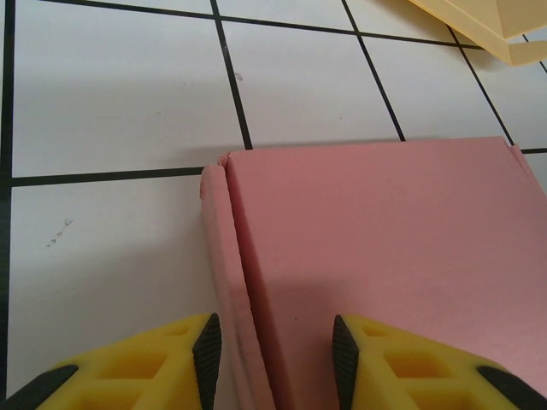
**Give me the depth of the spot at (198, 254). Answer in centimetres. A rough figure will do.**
14 centimetres, roughly.

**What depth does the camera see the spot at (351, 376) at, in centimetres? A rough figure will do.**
Its depth is about 8 centimetres.

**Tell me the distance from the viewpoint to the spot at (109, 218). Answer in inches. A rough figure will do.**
5 inches from the camera.

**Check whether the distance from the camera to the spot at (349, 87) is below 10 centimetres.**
no

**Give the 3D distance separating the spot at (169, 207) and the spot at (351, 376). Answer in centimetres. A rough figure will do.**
It's about 10 centimetres.

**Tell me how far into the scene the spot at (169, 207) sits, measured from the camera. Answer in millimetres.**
About 143 millimetres.

